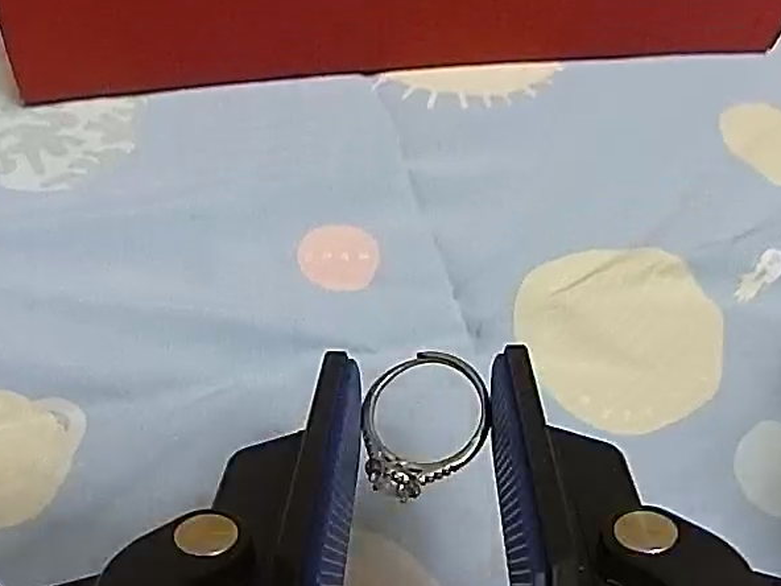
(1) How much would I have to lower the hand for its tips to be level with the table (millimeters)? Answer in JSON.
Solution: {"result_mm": 37}
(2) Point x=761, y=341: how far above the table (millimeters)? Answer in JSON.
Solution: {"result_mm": 0}
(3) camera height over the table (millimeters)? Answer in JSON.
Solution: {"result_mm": 160}
